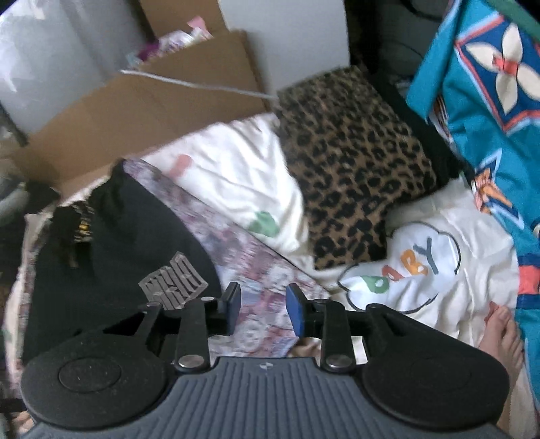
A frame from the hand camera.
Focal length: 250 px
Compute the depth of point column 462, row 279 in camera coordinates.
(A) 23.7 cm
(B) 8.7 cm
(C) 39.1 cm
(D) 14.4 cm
A
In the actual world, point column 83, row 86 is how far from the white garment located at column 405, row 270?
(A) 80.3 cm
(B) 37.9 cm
A
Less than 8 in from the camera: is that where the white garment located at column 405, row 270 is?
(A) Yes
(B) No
B
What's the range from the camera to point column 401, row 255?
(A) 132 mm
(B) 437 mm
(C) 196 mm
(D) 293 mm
D
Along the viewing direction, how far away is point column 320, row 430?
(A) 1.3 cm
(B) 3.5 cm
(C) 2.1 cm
B
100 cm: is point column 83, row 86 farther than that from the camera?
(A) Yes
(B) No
B
